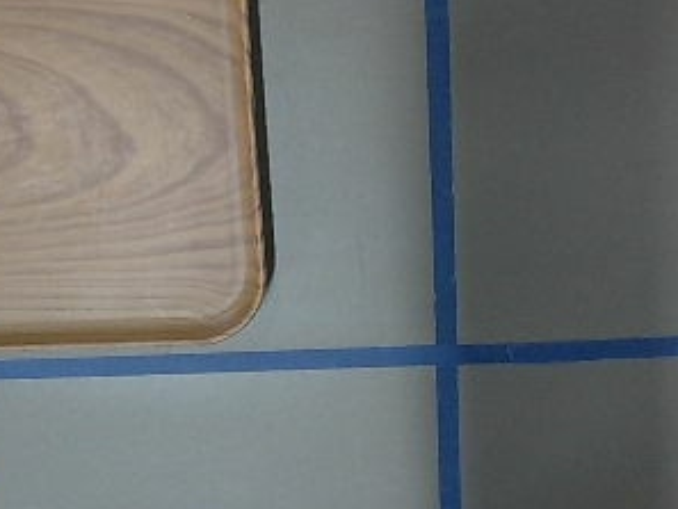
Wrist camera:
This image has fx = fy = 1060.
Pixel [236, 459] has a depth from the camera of 514 mm.
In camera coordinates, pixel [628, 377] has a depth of 502 mm.
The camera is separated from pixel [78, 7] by 451 mm.
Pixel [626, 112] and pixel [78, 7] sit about 241 mm from each other.
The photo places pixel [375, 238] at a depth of 483 mm.
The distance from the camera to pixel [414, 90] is 464 mm.
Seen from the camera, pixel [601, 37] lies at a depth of 458 mm.
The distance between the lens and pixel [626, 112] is 467 mm.
